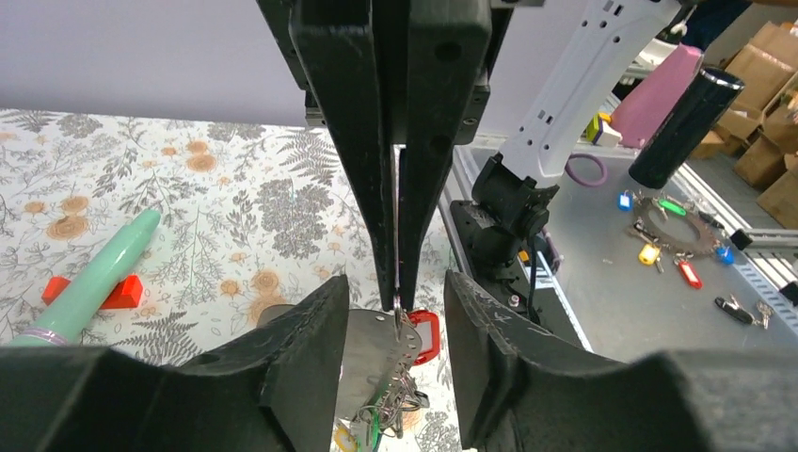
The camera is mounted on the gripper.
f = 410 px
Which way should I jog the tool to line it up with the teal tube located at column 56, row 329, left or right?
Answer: left
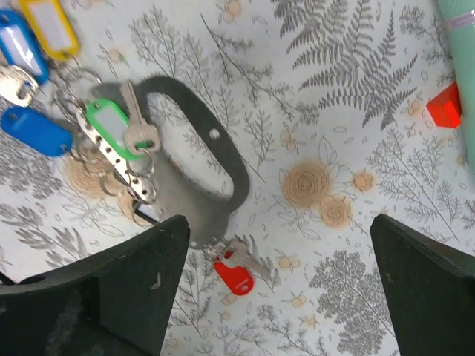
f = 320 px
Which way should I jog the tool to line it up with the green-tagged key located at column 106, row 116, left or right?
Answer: left
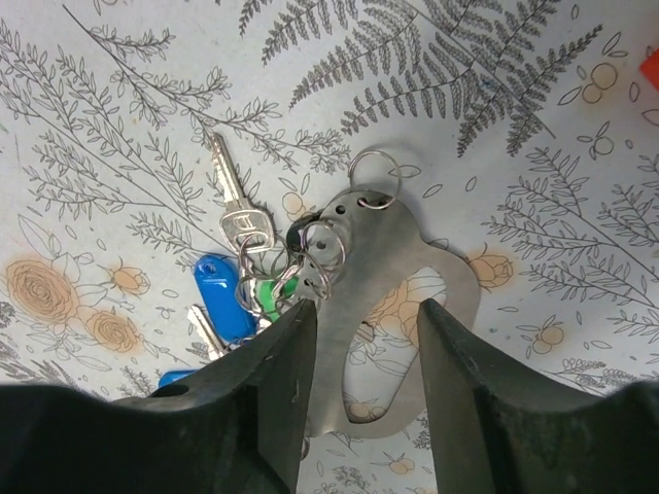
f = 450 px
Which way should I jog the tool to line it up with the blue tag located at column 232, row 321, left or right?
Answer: left
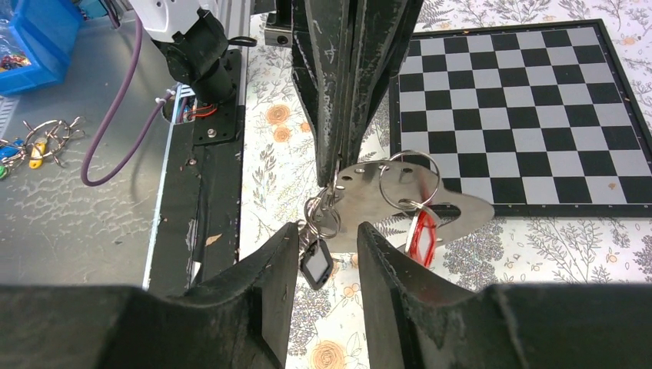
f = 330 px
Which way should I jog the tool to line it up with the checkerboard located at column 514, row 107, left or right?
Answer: right
